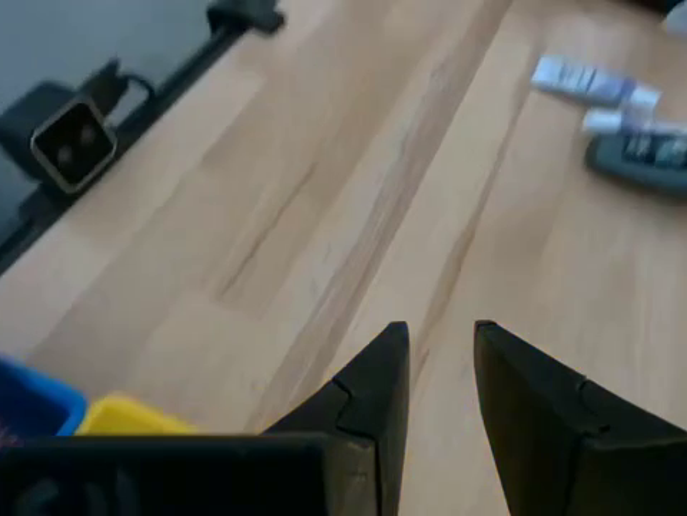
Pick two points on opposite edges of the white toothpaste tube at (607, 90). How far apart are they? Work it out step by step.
Real size ≈ 10.2 cm
Edges: (535, 69), (656, 104)
Apparent size = √((656 - 535)² + (104 - 69)²) = 126 px
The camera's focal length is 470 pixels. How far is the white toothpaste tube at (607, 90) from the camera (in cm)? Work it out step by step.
Distance = focal length × real size / apparent size = 470 × 10.2 / 126 = 38.0 cm
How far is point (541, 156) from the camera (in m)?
0.353
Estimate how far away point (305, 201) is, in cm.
30.3
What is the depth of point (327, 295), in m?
0.273
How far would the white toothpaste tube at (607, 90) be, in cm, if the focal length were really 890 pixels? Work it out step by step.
Distance = focal length × real size / apparent size = 890 × 10.2 / 126 = 72.0 cm
